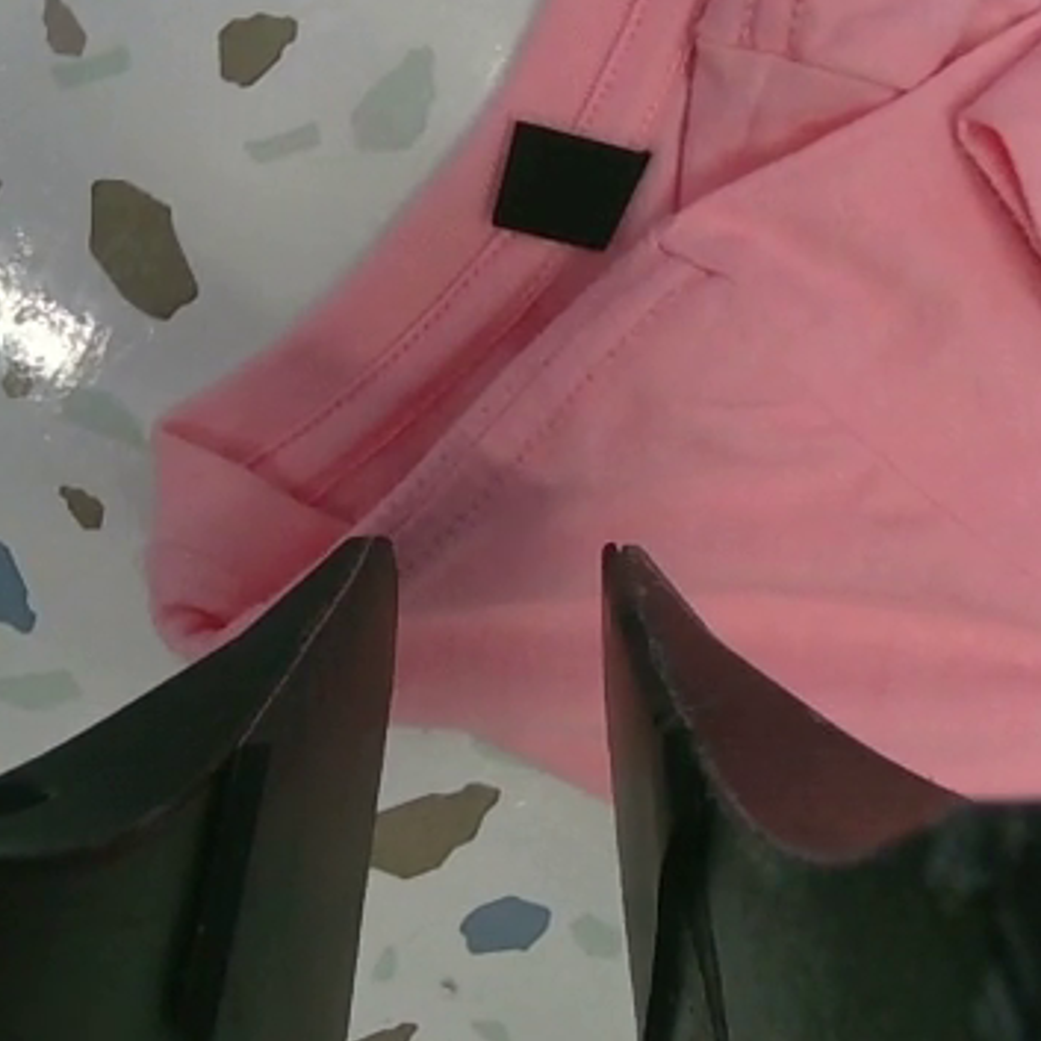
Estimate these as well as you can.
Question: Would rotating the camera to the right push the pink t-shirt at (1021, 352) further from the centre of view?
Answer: no

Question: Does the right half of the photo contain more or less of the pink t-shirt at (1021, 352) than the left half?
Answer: more

